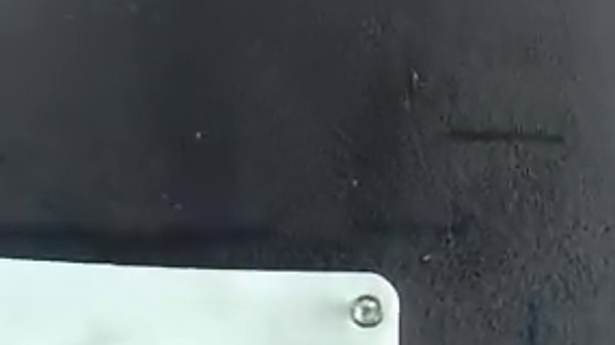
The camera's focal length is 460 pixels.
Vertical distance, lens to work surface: 0.146 m
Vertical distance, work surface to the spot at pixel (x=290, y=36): 0.000 m
